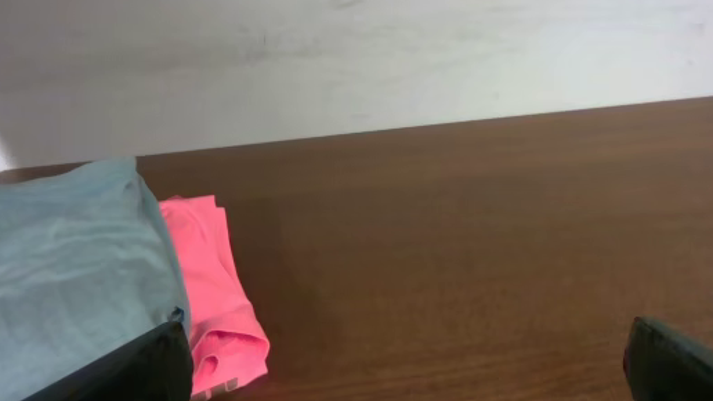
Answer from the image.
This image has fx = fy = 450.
the fabric @ <227, 338> lateral position vs fingertips	Left by 11.2 cm
distance from camera to the fabric @ <227, 338>	27.3 cm
